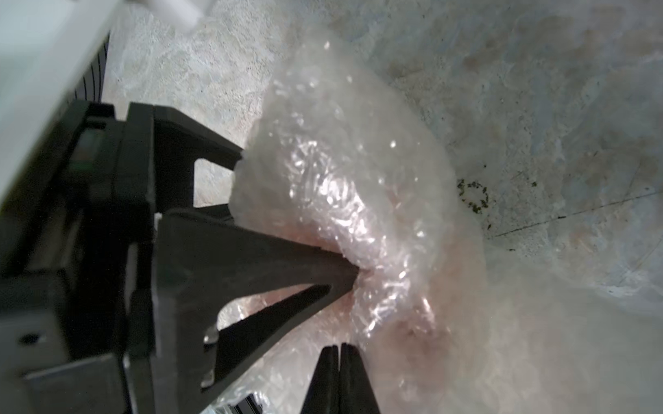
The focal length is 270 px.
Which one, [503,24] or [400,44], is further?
[400,44]

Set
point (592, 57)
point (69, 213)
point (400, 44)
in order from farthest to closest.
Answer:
point (400, 44)
point (592, 57)
point (69, 213)

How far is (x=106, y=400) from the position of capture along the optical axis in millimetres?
67

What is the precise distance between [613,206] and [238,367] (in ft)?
0.569

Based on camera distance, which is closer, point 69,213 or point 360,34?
point 69,213

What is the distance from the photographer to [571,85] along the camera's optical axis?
129 mm

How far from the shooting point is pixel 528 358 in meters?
0.152

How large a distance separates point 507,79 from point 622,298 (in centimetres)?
11.3

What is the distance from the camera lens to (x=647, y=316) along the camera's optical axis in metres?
0.125

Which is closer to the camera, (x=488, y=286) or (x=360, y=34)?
(x=488, y=286)

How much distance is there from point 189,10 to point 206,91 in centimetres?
23.8

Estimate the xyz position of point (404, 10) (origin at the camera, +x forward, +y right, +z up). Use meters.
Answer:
(0.164, 0.044, 0.110)

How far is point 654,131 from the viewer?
11.7 centimetres

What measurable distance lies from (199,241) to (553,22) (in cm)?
17.6

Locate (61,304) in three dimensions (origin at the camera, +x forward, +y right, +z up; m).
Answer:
(0.053, -0.053, -0.018)

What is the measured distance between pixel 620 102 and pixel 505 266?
0.087 metres

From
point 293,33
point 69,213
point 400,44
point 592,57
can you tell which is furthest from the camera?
point 293,33

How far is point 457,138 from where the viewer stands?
15.8 centimetres

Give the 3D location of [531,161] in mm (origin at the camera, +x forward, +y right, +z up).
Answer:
(141, 103, 22)

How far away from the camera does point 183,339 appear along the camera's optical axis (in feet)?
0.220

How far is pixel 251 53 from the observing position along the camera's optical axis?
9.14 inches

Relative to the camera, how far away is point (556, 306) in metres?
0.143

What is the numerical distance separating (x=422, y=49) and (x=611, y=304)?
15.7cm
